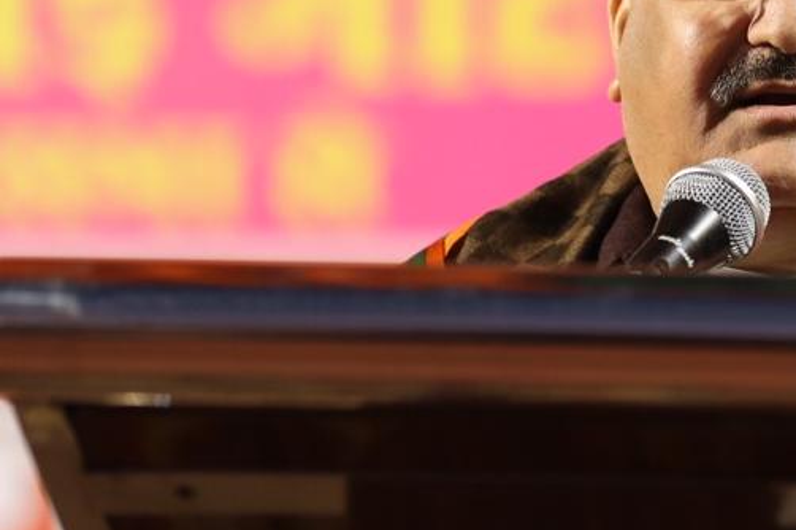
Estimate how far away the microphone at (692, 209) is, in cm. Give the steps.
Edges: (626, 262), (765, 183)
Actual span parallel to the image plane ≈ 6.6 cm
Span in pixels = √((765 - 626)² + (262 - 183)²) = 160 px
Focal length ≈ 8610 px
Distance = focal length · actual span / span in pixels = 8610 · 6.6 / 160 = 355.2 cm
